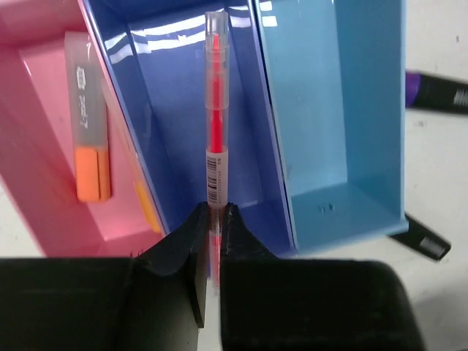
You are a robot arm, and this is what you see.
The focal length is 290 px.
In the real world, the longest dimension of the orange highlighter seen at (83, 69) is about 11 centimetres.
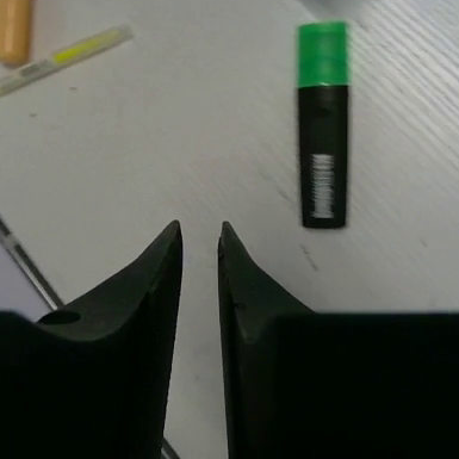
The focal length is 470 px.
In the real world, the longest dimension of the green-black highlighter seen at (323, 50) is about 10 centimetres.
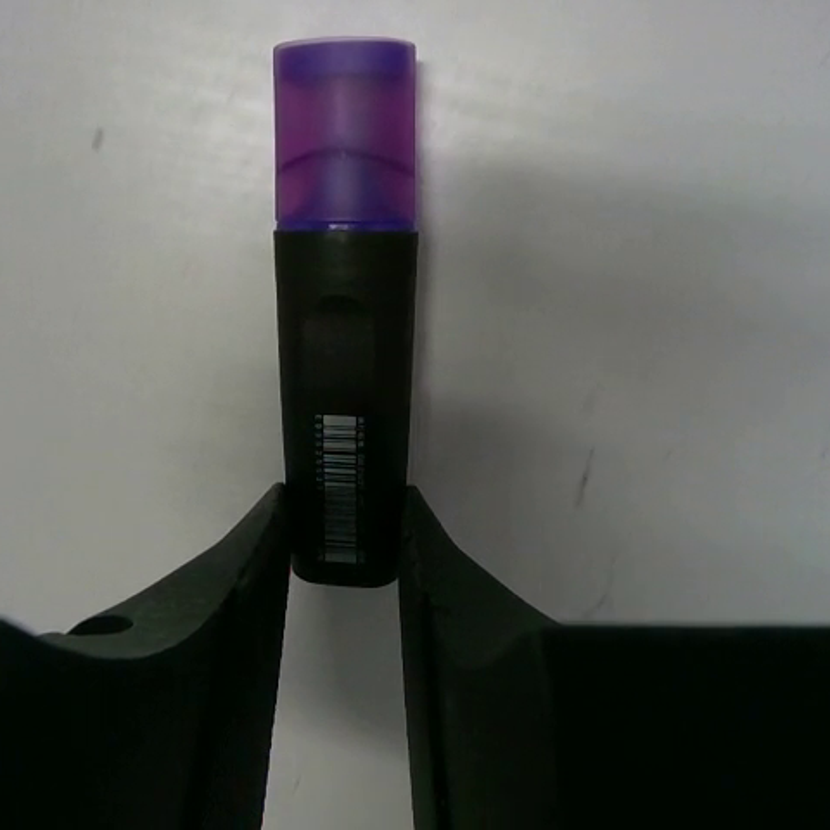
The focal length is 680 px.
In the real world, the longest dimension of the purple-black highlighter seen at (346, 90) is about 10 centimetres.
